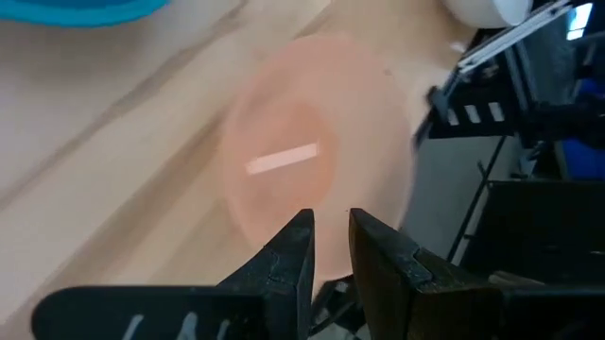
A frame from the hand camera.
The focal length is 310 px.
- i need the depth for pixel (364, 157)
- 32.7 centimeters
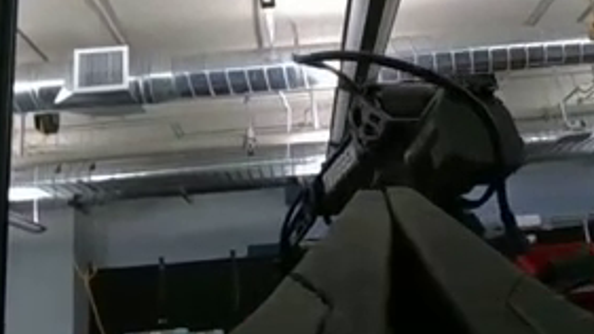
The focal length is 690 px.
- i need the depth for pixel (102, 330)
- 474.0 centimeters
